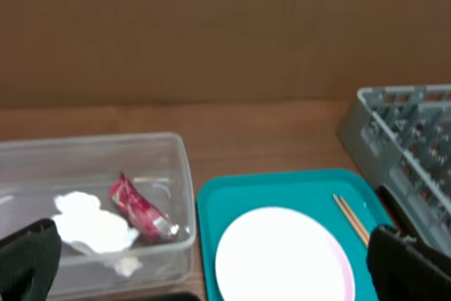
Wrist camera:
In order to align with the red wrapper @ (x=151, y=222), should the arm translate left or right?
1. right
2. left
2
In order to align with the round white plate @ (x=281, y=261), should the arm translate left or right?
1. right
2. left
1
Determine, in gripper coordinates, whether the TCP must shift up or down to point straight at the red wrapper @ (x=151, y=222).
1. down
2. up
1
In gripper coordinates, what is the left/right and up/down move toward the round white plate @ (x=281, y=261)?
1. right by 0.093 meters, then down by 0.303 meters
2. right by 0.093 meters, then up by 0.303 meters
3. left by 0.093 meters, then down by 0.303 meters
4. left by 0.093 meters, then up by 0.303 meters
1
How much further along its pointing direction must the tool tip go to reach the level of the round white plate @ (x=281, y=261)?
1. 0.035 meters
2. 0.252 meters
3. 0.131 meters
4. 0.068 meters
2
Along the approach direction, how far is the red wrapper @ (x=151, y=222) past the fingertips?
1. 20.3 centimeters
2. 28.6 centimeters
2
